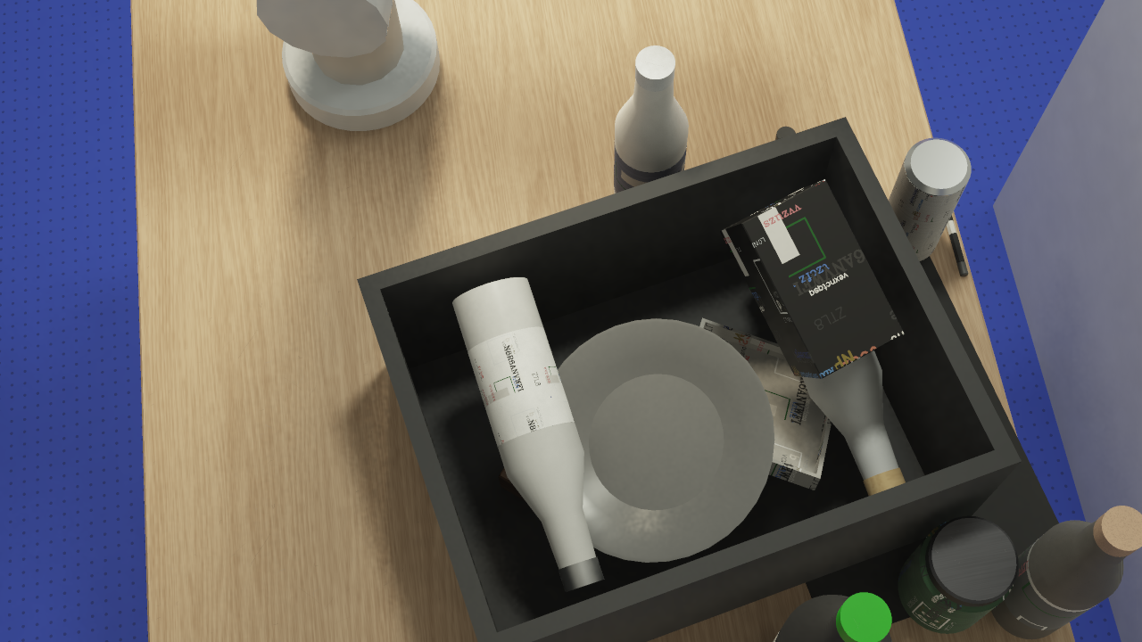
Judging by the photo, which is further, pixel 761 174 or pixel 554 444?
pixel 761 174

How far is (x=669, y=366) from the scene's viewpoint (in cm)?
108.6

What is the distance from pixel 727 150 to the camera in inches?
50.99

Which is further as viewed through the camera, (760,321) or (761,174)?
(760,321)

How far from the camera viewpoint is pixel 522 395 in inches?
40.53

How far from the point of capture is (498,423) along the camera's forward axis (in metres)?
1.038

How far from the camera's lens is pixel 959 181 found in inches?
44.26

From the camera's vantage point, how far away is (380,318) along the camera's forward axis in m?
1.050

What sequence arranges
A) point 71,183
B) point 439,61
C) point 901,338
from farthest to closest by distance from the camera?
point 71,183 → point 439,61 → point 901,338

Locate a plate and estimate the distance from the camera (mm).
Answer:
(666,438), 1076 mm

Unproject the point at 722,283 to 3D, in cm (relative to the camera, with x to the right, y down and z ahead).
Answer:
(13.2, -3.2, 123.7)

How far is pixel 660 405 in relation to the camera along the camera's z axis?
1083 mm

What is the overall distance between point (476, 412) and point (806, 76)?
0.447m

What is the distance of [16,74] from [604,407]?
161.2 centimetres

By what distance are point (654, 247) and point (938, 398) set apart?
259 mm

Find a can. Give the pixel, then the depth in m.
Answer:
(929, 191), 1.124 m

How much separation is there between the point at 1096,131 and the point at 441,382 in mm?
1000

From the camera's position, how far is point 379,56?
1.263 meters

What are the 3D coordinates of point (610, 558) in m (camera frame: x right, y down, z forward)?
(0.032, 0.192, 1.145)
